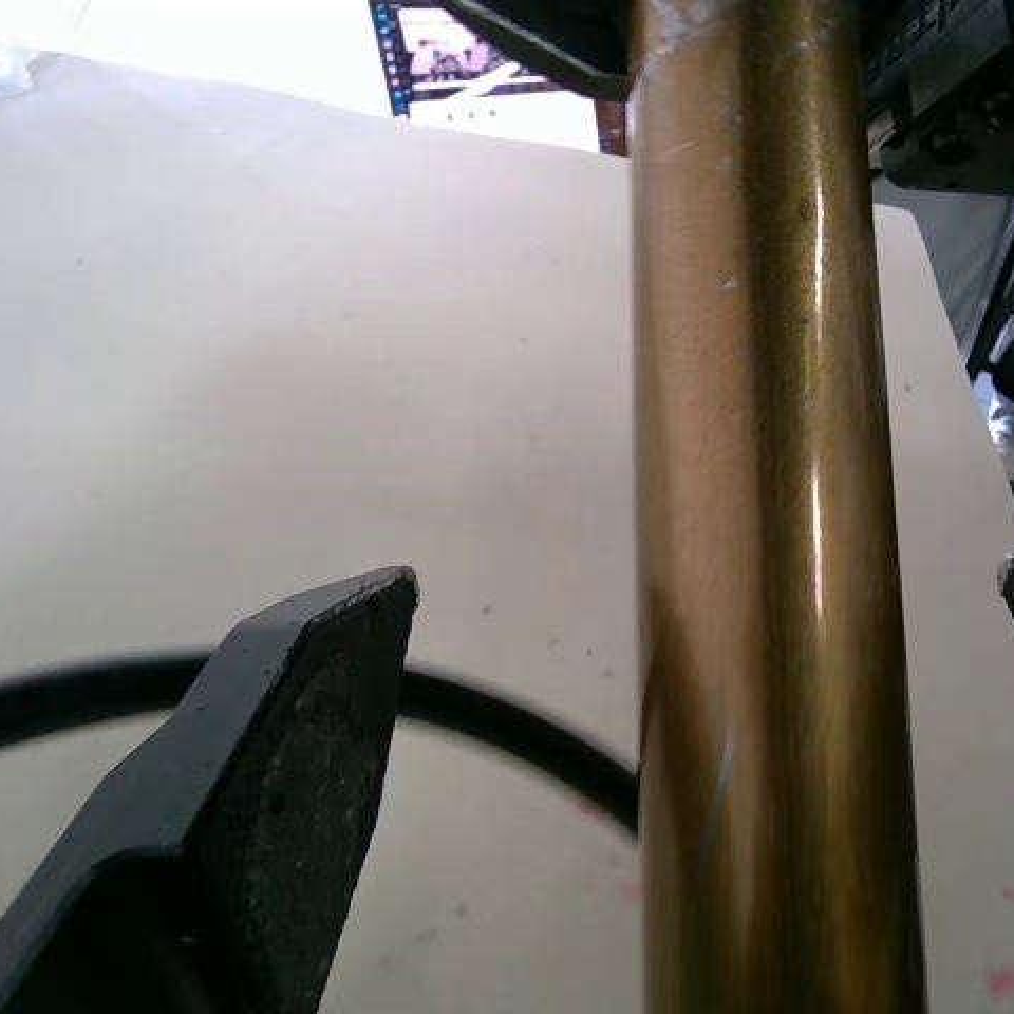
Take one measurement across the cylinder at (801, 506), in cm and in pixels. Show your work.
Real size ~ 2.7 cm
Opposite edges: (636, 510), (892, 504)
Apparent size = sqrt((892 - 636)**2 + (510 - 504)**2) = 256 px
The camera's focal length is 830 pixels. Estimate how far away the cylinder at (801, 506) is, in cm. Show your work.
Depth = focal length * real size / apparent size = 830 * 2.7 / 256 = 8.8 cm
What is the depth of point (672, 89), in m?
0.093
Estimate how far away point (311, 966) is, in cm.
6.9
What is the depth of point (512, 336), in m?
0.351
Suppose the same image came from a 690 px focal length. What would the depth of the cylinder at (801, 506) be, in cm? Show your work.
Depth = focal length * real size / apparent size = 690 * 2.7 / 256 = 7.3 cm
